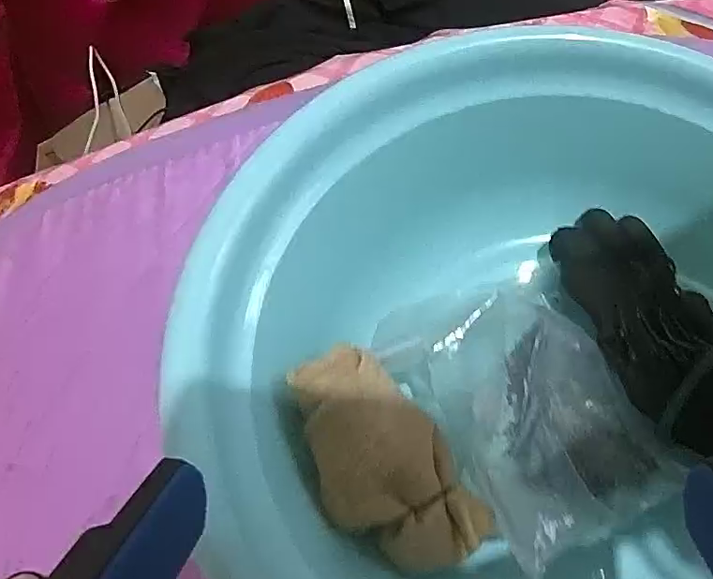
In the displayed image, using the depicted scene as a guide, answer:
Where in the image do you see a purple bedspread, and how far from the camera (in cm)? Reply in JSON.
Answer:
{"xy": [10, 400], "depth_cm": 26.5}

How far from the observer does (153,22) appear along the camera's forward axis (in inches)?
30.82

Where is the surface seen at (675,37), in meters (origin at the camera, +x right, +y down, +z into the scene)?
(0.229, -0.189, 0.347)

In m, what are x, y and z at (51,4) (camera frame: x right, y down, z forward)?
(-0.489, -0.435, 0.726)

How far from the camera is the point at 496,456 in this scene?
220 millimetres

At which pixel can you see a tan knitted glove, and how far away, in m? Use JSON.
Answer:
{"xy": [383, 466], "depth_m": 0.183}

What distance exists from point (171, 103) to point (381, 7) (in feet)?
1.066

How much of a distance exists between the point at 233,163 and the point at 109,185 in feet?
0.273

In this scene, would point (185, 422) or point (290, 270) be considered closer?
point (185, 422)

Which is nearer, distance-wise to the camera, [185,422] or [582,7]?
[185,422]

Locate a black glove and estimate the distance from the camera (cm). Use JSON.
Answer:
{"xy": [647, 296], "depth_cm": 20.7}

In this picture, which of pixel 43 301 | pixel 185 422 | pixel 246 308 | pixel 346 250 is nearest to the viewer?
pixel 185 422

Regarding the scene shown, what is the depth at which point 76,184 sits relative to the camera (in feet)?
1.107

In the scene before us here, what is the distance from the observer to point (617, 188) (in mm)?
243

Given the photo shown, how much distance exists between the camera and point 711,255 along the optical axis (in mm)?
229

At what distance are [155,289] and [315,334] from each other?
11.9 cm

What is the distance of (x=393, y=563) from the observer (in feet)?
0.631

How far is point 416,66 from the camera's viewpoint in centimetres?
21.5

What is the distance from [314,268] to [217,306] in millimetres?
48

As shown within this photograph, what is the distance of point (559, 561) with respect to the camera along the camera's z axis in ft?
0.632

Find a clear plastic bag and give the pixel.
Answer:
(543,428)
